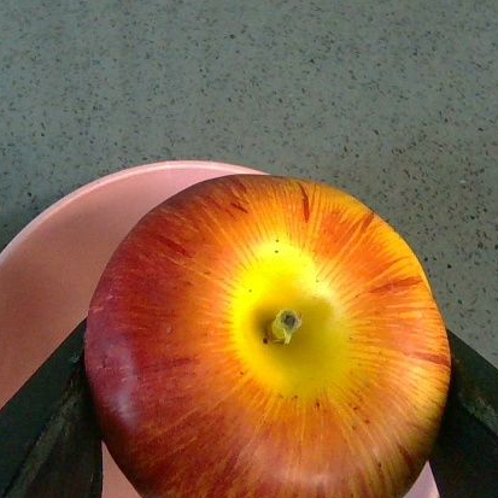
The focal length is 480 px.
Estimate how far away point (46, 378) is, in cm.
7.5
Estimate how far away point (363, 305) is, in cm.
7.9
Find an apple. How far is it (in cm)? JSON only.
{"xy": [268, 361], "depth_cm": 7.5}
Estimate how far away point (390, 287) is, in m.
0.080
